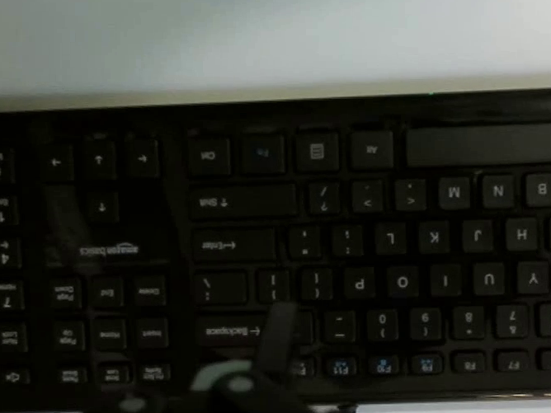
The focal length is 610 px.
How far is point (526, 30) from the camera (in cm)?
26.8
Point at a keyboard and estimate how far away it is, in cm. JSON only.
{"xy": [80, 241], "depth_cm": 27.0}
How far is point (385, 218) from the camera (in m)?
0.27
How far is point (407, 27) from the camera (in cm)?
27.0
